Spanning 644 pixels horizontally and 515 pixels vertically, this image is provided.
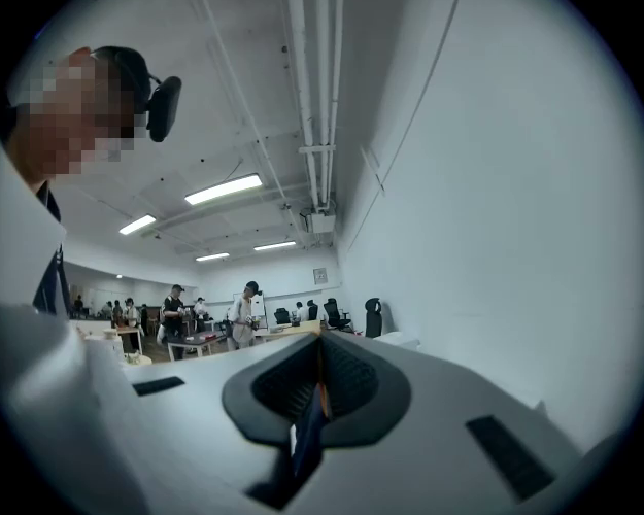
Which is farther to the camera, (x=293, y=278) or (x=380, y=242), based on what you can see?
(x=293, y=278)

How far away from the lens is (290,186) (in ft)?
9.295

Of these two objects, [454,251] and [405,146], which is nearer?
[454,251]

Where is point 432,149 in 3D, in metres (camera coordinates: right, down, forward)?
(0.564, -0.545, 0.596)

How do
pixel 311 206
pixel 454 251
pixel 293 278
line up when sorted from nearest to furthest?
pixel 454 251 < pixel 311 206 < pixel 293 278

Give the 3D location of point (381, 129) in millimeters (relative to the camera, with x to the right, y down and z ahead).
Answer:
(506, -1074, 1032)

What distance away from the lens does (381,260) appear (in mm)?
1599

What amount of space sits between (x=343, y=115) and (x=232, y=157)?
6.015 ft

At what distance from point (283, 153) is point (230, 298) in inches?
189.51

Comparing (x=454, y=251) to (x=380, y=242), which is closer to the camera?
(x=454, y=251)

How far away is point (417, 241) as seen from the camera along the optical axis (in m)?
0.923

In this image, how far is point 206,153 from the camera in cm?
184.5

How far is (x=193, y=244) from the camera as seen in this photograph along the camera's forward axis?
13.808 ft

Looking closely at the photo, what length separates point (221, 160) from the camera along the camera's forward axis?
2.045 m

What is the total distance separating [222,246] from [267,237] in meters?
1.595

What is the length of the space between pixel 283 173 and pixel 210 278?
468.1cm

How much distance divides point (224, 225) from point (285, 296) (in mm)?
2856

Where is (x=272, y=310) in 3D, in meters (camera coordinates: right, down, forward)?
(-1.635, 1.768, 4.878)

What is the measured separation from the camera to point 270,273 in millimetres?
5000

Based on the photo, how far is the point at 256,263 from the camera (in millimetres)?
5047

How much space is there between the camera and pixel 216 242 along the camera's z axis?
4481mm

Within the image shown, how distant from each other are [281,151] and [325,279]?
3791 millimetres

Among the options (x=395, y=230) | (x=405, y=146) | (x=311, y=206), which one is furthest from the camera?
(x=311, y=206)
